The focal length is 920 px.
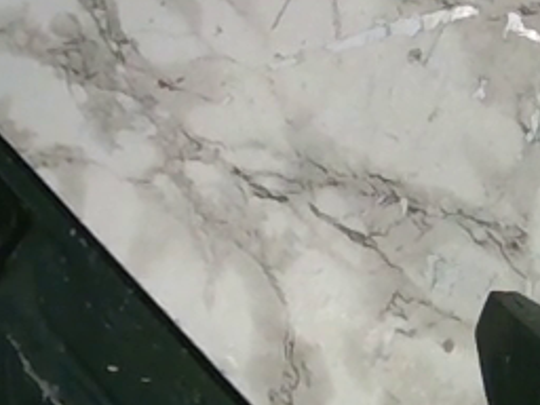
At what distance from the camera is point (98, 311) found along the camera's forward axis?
1.340ft

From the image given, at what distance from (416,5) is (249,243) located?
0.115 m

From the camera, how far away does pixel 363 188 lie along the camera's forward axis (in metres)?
0.352

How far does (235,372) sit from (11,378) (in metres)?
0.121

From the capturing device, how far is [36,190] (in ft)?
1.452

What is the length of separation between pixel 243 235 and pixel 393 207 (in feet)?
0.217

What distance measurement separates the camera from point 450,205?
33.4cm

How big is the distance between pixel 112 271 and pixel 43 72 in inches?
4.39

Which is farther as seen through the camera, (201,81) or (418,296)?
(201,81)

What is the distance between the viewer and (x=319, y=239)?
1.175 ft

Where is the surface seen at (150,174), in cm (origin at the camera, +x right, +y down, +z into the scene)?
(-5.3, -1.3, 40.6)

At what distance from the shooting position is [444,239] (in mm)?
333

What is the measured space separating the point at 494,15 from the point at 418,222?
0.081 meters

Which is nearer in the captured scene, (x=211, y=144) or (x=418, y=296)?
(x=418, y=296)

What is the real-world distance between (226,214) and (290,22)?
0.276 ft

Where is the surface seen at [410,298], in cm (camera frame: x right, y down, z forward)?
(5.1, 3.5, 33.6)

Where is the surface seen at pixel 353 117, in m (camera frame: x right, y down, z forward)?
(0.032, -0.033, 0.360)

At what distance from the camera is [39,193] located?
44.2 cm

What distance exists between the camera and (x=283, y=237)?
366mm

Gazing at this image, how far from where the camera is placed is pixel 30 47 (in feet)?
1.503
